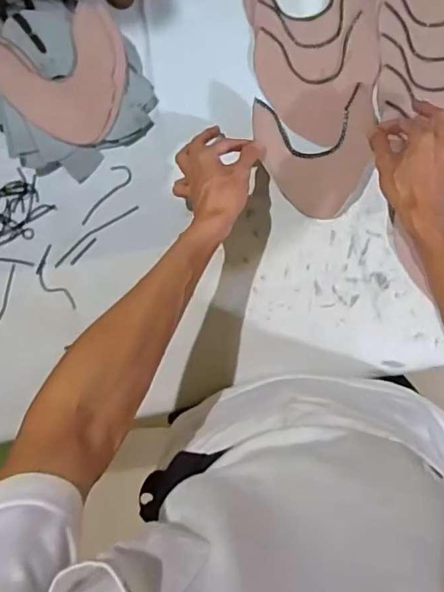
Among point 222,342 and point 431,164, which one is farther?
point 222,342

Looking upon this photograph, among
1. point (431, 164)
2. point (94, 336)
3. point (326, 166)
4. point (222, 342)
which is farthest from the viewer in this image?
point (222, 342)

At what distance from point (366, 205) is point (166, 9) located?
0.391m

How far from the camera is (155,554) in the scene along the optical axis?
0.340 meters

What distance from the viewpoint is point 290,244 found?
67.8 centimetres

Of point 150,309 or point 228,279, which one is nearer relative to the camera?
point 150,309

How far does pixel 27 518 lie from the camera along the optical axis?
12.51 inches

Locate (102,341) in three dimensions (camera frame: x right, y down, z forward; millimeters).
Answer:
(-97, 32, 434)

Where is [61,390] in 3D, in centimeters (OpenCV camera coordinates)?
(-11.9, 6.5, 40.6)

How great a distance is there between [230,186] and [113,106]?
0.233m

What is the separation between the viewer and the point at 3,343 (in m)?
0.741

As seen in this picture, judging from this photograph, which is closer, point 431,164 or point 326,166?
point 431,164

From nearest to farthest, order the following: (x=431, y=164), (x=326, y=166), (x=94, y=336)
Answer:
1. (x=94, y=336)
2. (x=431, y=164)
3. (x=326, y=166)

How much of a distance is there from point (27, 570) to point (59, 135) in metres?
0.542

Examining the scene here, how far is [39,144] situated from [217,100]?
0.255 metres

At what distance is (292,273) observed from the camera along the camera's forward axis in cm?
68.3

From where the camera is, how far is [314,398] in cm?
54.2

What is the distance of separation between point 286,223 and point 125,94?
10.90 inches

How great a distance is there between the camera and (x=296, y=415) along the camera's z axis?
0.534 metres

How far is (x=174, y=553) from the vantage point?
0.341 meters

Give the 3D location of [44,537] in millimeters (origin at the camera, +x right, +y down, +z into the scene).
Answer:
(-96, 126, 314)

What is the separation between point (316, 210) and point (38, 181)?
39.7 centimetres

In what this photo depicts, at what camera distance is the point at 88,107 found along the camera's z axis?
0.656 metres
